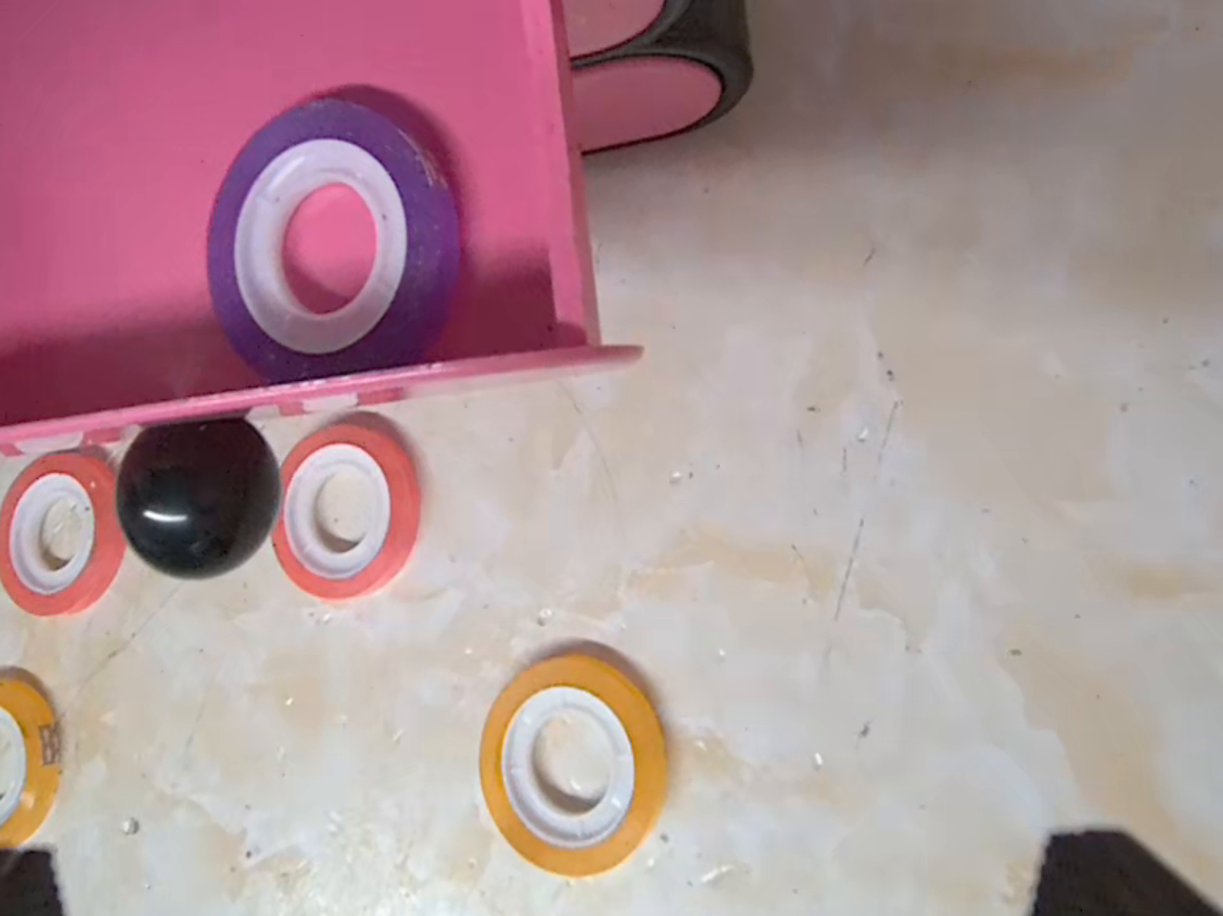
Prompt: I need the width of the round black knob near (x=201, y=483). (Unit: millimetres)
Response: The physical width of the round black knob near (x=201, y=483) comes out to 30mm.

Prompt: please estimate depth for the round black knob near (x=201, y=483)
(Unit: millimetres)
Response: As far as I can tell, the round black knob near (x=201, y=483) is 202mm from the camera.

